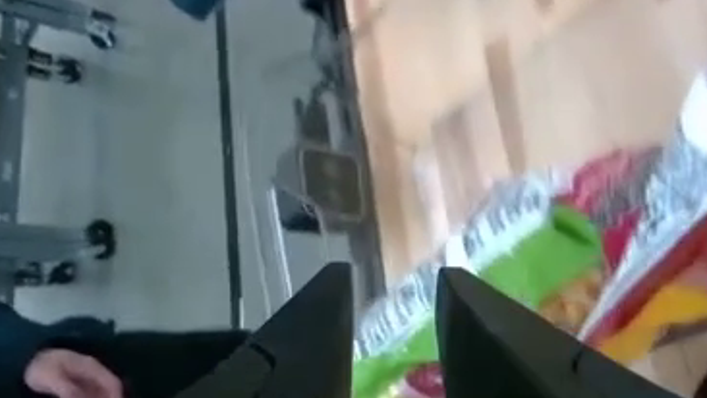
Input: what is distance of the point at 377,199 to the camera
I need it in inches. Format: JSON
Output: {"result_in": 15.0}
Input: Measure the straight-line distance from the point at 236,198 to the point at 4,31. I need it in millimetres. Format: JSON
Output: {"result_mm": 2013}
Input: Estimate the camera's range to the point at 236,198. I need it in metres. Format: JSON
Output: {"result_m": 2.086}
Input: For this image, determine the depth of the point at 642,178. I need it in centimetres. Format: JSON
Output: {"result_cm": 15.3}
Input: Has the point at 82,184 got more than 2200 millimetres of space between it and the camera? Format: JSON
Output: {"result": true}
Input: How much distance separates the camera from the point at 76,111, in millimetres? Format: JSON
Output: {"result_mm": 3402}
